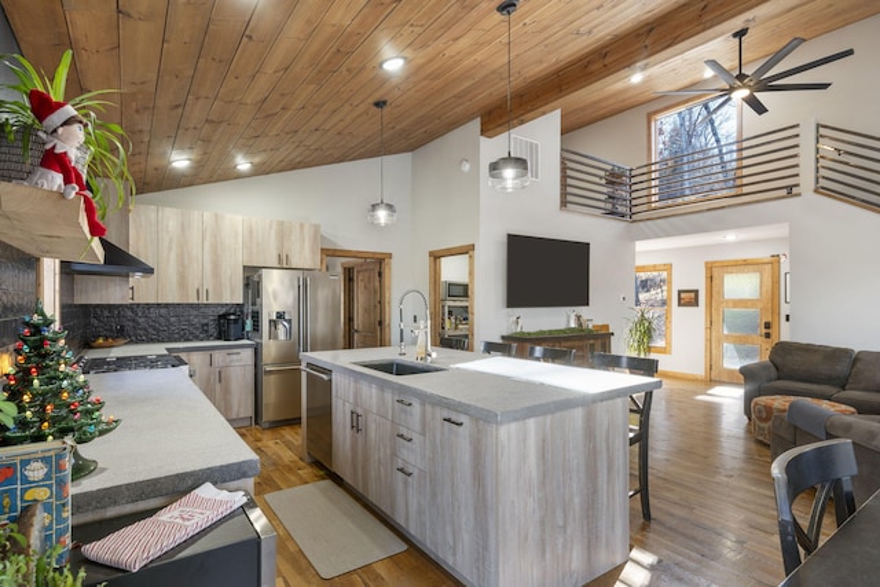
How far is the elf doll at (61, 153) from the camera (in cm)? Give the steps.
Opposite edges: (64, 102), (91, 236)
Real span ≈ 28.3 cm
Span in pixels = sqrt((91 - 64)^2 + (236 - 102)^2) = 137 px
Focal length ≈ 460 px
Depth = focal length * real span / span in pixels = 460 * 28.3 / 137 = 95.0 cm
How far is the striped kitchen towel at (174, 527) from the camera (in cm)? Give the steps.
Opposite edges: (97, 563), (240, 490)
Real span ≈ 38.0 cm
Span in pixels = sqrt((240 - 97)^2 + (563 - 490)^2) = 161 px
Depth = focal length * real span / span in pixels = 460 * 38.0 / 161 = 108.6 cm
